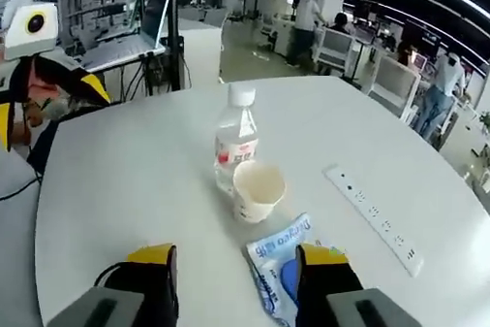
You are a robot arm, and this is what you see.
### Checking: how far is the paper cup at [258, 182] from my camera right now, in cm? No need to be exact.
26

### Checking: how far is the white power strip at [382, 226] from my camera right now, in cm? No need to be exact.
28

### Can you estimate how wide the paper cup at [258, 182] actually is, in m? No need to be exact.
0.06

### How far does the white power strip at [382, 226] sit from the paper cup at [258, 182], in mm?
264

